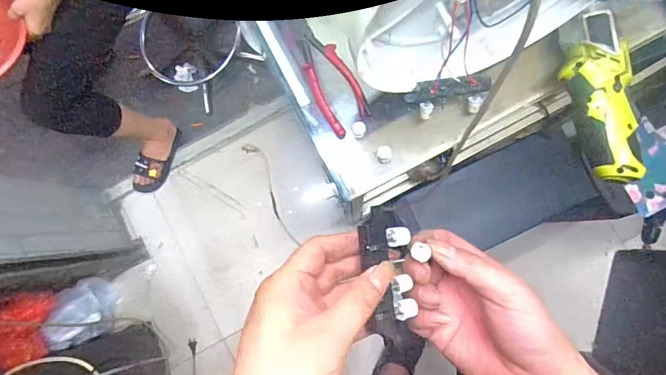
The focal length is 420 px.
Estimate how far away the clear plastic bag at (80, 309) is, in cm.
117.9
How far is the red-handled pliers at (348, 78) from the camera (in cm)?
45.9
